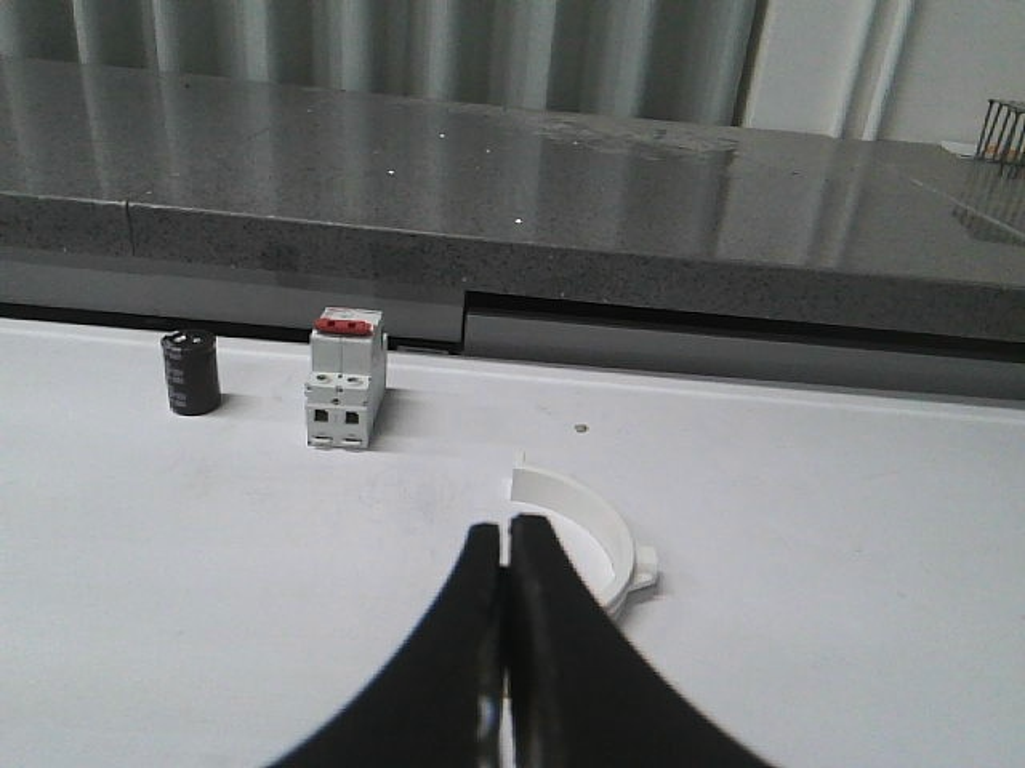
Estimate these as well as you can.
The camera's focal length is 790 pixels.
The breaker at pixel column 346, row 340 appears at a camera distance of 45.3 centimeters.
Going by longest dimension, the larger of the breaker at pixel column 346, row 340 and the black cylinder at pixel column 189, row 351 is the breaker.
